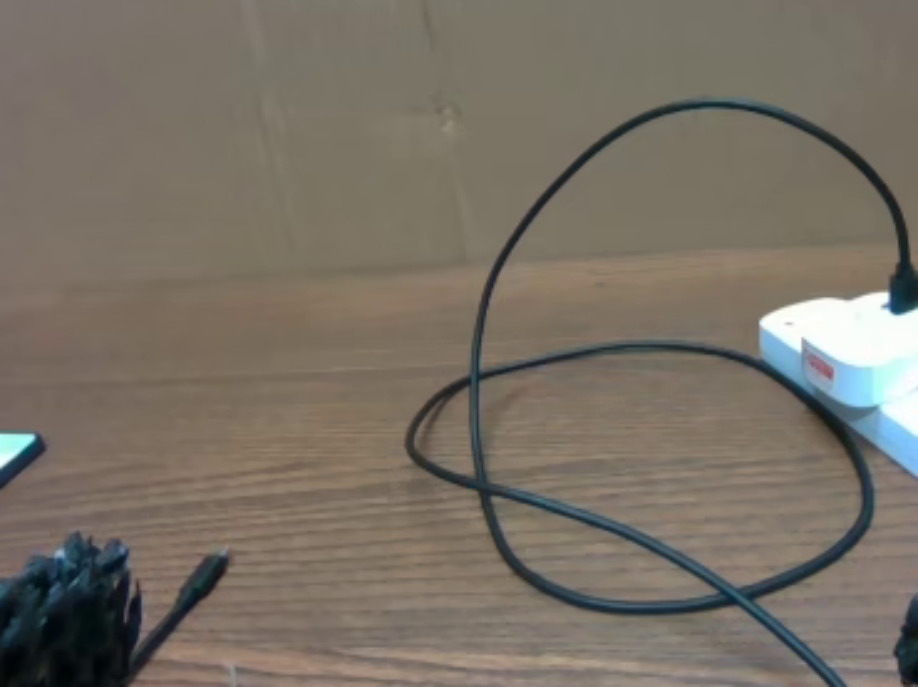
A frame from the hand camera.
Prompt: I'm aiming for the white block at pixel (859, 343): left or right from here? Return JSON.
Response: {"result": "right"}

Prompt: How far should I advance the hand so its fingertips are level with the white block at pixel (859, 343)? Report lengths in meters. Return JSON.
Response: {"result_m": 0.265}

